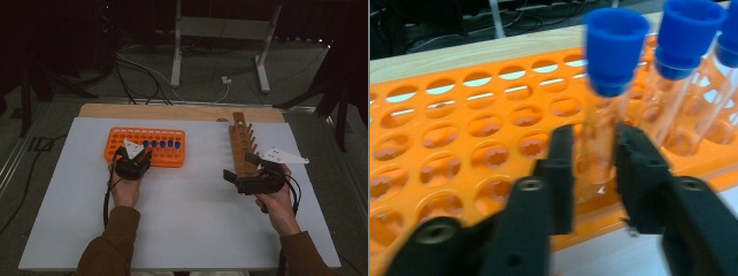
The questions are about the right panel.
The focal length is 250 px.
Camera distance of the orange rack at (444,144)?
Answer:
13.5 cm
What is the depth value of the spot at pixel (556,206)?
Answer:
7.8 cm
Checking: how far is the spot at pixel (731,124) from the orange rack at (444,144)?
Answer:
14.8 cm
